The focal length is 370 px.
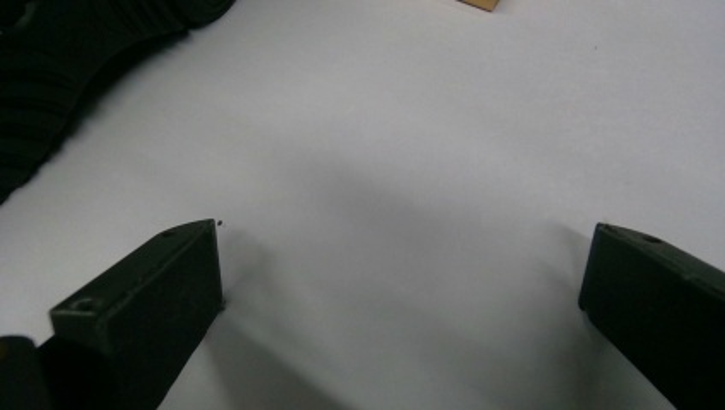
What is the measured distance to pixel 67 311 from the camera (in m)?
0.051

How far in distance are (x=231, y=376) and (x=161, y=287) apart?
0.134 ft

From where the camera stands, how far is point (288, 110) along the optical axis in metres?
0.141

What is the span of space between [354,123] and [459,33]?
63mm

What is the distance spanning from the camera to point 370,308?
0.109 m

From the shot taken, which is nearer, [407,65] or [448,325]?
[448,325]

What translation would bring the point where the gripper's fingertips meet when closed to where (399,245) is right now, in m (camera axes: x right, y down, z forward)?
(0.003, 0.006, 0.004)

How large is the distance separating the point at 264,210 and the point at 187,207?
0.087ft

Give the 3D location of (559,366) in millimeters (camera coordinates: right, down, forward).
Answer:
(54, 44, 101)

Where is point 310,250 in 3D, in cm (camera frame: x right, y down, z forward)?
(-1.6, 1.4, 11.7)

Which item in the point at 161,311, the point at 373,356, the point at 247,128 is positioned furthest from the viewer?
the point at 247,128

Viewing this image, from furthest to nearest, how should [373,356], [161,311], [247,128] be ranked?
[247,128]
[373,356]
[161,311]

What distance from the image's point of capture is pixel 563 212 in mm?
119

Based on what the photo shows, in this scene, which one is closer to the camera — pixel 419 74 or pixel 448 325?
pixel 448 325

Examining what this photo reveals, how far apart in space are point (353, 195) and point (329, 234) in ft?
0.051

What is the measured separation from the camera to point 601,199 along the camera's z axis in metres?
0.121

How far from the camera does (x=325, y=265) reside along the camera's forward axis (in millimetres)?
115

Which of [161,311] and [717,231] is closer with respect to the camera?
[161,311]

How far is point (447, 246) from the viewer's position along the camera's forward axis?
116mm

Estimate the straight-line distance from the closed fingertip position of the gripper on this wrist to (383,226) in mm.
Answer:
7

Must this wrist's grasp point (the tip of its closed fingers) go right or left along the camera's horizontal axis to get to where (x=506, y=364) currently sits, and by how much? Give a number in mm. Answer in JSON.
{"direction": "right", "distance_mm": 31}

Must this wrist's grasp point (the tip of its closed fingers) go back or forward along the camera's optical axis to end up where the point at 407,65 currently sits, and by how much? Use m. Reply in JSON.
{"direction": "forward", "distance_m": 0.036}

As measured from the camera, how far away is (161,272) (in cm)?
6.5

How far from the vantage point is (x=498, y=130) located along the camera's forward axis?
134mm

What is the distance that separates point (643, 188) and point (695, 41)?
0.077 metres

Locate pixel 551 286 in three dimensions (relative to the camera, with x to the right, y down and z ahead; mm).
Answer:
(56, 24, 109)

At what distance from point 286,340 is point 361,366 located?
23mm
